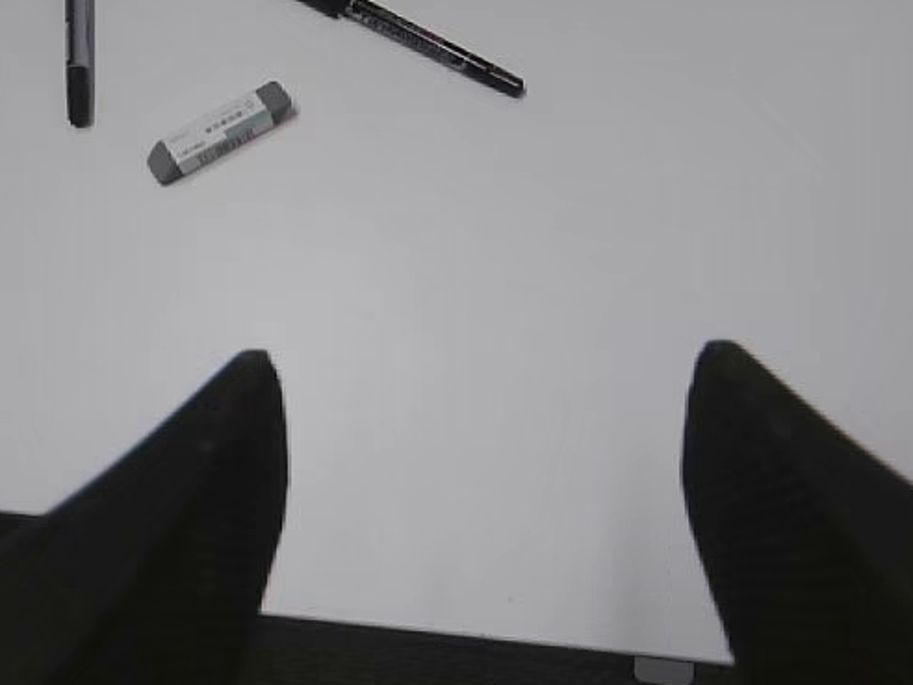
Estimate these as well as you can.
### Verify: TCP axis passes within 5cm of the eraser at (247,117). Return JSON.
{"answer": false}

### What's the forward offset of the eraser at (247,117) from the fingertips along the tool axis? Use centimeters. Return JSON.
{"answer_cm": 27.7}

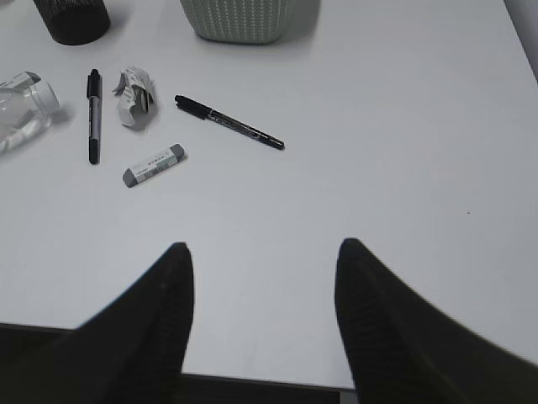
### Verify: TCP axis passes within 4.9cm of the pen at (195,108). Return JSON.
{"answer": false}

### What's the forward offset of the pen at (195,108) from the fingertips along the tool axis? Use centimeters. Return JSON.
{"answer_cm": 35.1}

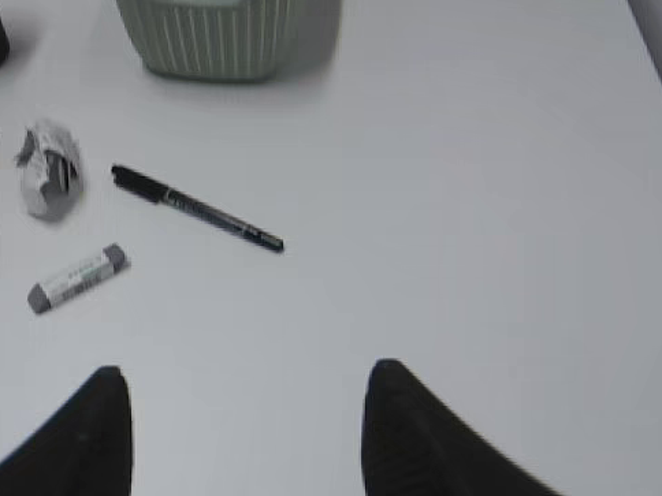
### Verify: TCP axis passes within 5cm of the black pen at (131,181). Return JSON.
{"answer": false}

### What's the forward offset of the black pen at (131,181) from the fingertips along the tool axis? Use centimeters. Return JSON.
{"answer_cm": 35.7}

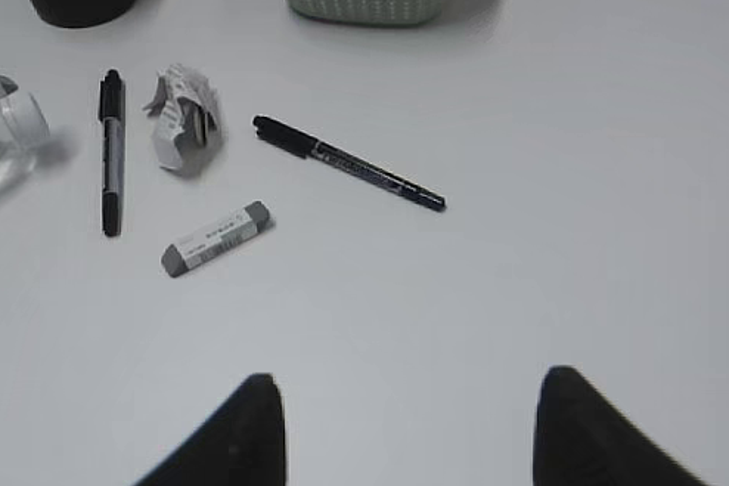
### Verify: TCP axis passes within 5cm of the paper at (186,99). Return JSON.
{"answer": false}

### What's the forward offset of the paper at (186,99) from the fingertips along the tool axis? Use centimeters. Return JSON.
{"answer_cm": 33.5}

